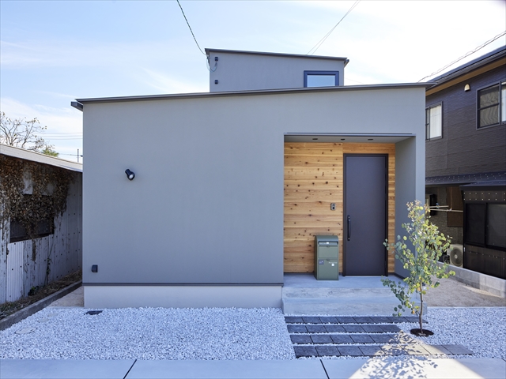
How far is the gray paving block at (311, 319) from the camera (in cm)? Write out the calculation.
Edge pixels: (302, 320), (320, 320)
True size ≈ 25.9 cm
Apparent size = 320 - 302 = 18 px
Focal length ≈ 320 px
Depth = focal length * true size / apparent size = 320 * 25.9 / 18 = 460.4 cm
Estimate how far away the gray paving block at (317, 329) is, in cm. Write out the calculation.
Edge pixels: (306, 329), (325, 329)
True size ≈ 25.1 cm
Apparent size = 325 - 306 = 19 px
Depth = focal length * true size / apparent size = 320 * 25.1 / 19 = 422.7 cm
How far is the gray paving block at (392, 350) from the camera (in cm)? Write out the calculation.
Edge pixels: (381, 347), (407, 354)
True size ≈ 30.8 cm
Apparent size = sqrt((407 - 381)^2 + (354 - 347)^2) = 27 px
Depth = focal length * true size / apparent size = 320 * 30.8 / 27 = 365.0 cm
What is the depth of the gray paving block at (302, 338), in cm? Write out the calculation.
Edge pixels: (290, 339), (311, 339)
True size ≈ 25.8 cm
Apparent size = 311 - 290 = 21 px
Depth = focal length * true size / apparent size = 320 * 25.8 / 21 = 393.1 cm
